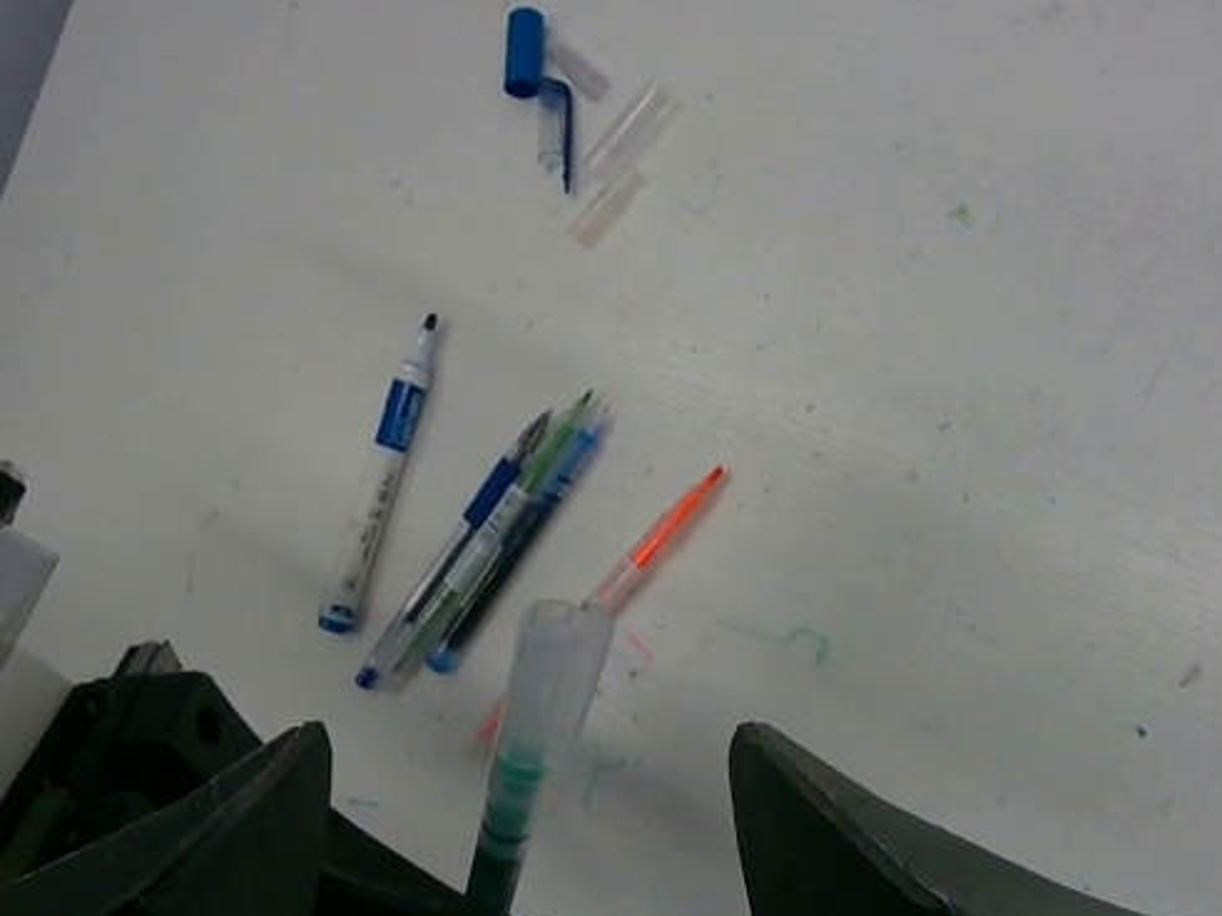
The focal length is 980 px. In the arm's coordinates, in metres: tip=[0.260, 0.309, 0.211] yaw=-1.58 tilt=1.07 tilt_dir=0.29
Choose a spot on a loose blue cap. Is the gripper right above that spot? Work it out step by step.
Loose blue cap: at (521, 48)
Going straight down, the gripper lands at: (559, 705)
Gap right in the picture ≈ -0.106 m
Gap up in the picture ≈ 0.260 m
Picture right, in the arm's axes = (cos(yaw), sin(yaw)) = (cos(-1.58), sin(-1.58)) = (-0.009, -1.000)
Picture up, in the arm's axes = (-sin(yaw), cos(yaw)) = (1.000, -0.009)
Move = gap right × picture right + gap up × picture up = -0.106 × (-0.009, -1.000) + 0.260 × (1.000, -0.009) = (0.261, 0.104) m
Goal = tip + move = (0.260, 0.309) + (0.261, 0.104) = (0.521, 0.413) m
Distance to move = √(0.261² + 0.104²) = 0.281 m
Lined up (within 0.02 m)? 0.281 ≥ 0.02, so no
